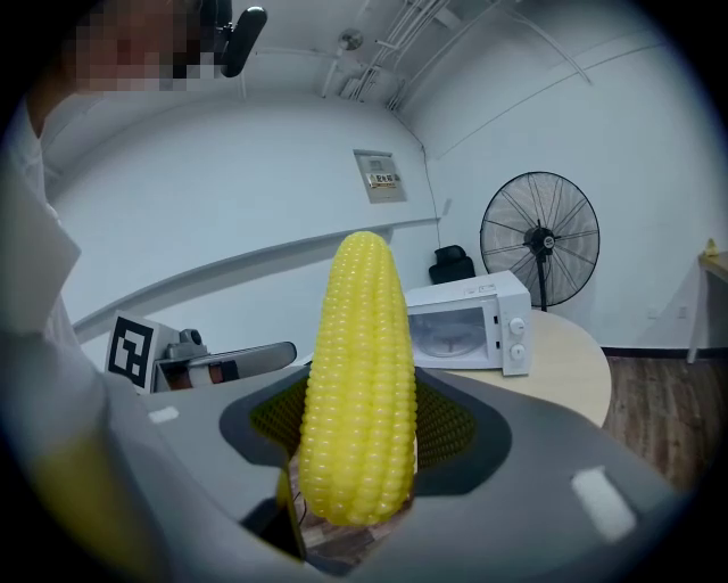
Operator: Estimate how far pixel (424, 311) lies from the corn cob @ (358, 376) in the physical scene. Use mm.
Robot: Around 494 mm.
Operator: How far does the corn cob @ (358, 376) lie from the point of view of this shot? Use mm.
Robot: Around 66 mm.
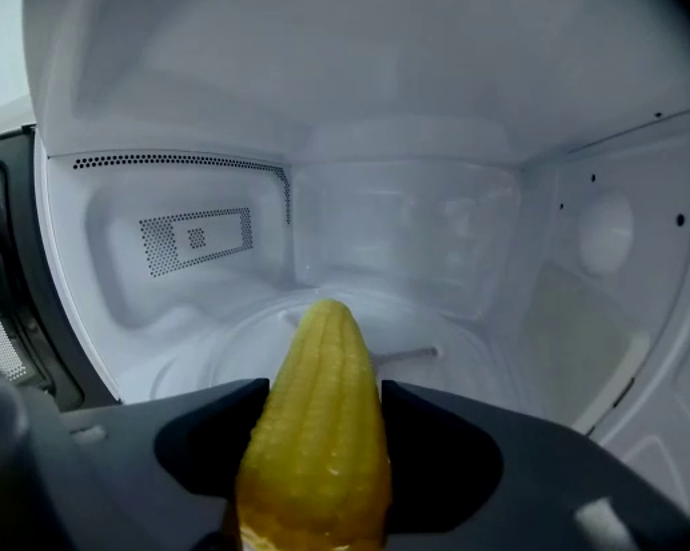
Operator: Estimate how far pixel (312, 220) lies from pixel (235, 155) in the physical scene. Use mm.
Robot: Around 140 mm.
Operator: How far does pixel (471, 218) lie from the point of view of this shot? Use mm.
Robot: Around 197 mm.
